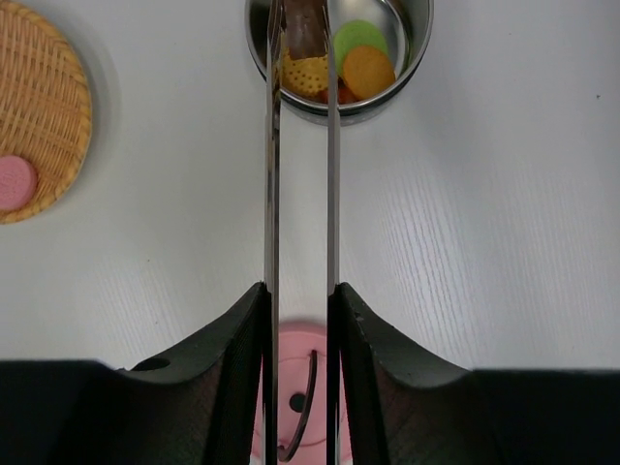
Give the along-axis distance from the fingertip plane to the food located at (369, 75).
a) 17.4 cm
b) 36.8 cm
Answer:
a) 17.4 cm
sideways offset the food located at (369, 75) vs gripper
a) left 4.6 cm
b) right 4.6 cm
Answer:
b) right 4.6 cm
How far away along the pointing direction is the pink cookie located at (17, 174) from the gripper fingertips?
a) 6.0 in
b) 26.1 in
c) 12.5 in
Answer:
a) 6.0 in
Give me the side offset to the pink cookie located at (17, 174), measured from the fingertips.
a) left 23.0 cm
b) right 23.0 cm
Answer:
a) left 23.0 cm
